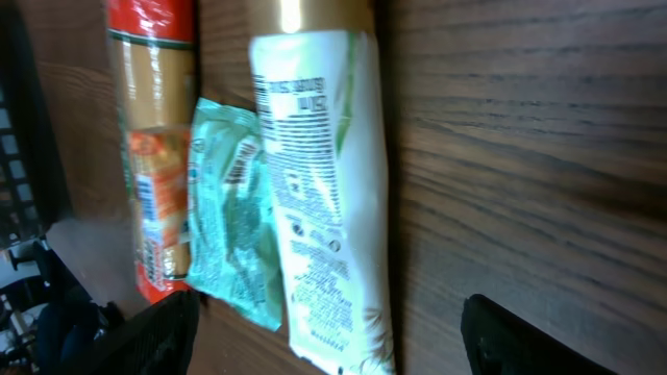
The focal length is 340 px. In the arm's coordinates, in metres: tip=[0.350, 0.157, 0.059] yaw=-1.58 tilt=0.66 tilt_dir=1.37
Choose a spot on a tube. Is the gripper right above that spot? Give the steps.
Tube: pixel (314, 45)
Spot straight below the gripper: (429, 227)
Offset right in the picture ~ -0.033 m
Offset up in the picture ~ 0.073 m
Picture right, in the arm's axes = (cos(yaw), sin(yaw)) = (cos(-1.58), sin(-1.58)) = (-0.009, -1.000)
Picture up, in the arm's axes = (-sin(yaw), cos(yaw)) = (1.000, -0.009)
Move = offset right * picture right + offset up * picture up = -0.033 * (-0.009, -1.000) + 0.073 * (1.000, -0.009) = (0.073, 0.032) m
Target = tip + move = (0.350, 0.157) + (0.073, 0.032) = (0.423, 0.189) m
Distance to move = sqrt(0.073**2 + 0.032**2) = 0.080 m
Lined up (within 0.02 m)? 0.080 >= 0.02, so no
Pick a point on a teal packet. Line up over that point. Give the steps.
Teal packet: pixel (235, 274)
Spot straight below the gripper: (429, 227)
Offset right in the picture ~ -0.103 m
Offset up in the picture ~ -0.050 m
Picture right, in the arm's axes = (cos(yaw), sin(yaw)) = (cos(-1.58), sin(-1.58)) = (-0.009, -1.000)
Picture up, in the arm's axes = (-sin(yaw), cos(yaw)) = (1.000, -0.009)
Move = offset right * picture right + offset up * picture up = -0.103 * (-0.009, -1.000) + (-0.050) * (1.000, -0.009) = (-0.049, 0.103) m
Target = tip + move = (0.350, 0.157) + (-0.049, 0.103) = (0.301, 0.260) m
Distance to move = sqrt((-0.049)**2 + 0.103**2) = 0.114 m
Lined up before moving (within 0.02 m)? 0.114 >= 0.02, so no
